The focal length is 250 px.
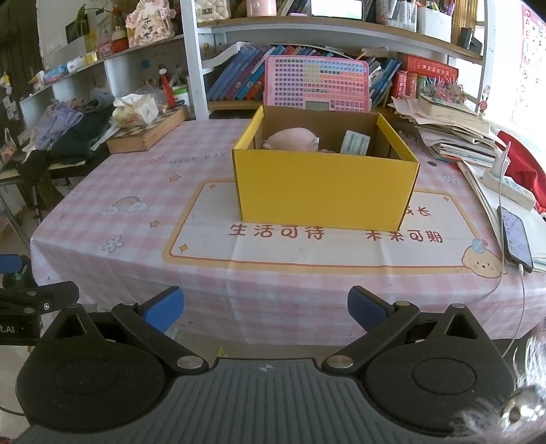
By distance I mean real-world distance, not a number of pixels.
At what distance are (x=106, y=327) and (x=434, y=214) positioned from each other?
0.473 meters

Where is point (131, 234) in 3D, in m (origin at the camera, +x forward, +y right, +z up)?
(0.375, -0.213, -0.011)

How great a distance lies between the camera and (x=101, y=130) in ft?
2.119

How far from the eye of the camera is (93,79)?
37.84 inches

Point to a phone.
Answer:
(517, 239)

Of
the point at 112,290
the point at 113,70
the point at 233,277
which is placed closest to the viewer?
the point at 233,277

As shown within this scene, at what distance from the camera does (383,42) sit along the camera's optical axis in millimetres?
673

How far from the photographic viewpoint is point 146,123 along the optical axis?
654mm

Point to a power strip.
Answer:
(508,186)

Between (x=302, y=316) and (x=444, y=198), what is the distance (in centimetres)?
36.6

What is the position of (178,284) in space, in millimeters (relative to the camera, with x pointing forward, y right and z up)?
(329, -116, -78)

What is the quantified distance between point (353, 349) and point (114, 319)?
0.075m

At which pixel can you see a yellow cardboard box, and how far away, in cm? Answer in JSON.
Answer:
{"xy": [324, 191], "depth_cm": 32.4}

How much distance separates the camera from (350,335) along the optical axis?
1.096ft

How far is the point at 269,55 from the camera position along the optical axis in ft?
2.233

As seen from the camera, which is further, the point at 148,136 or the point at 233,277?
the point at 148,136

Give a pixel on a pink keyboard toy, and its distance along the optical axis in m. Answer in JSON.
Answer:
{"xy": [317, 85], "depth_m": 0.666}

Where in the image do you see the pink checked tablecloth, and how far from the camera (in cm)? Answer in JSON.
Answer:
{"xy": [143, 191], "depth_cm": 47.0}

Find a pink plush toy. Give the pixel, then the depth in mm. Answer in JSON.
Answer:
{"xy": [291, 138], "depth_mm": 433}

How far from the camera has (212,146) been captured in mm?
606

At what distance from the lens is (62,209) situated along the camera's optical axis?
0.449 m

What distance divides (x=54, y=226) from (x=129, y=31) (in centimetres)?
72.1

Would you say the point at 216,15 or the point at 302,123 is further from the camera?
the point at 216,15
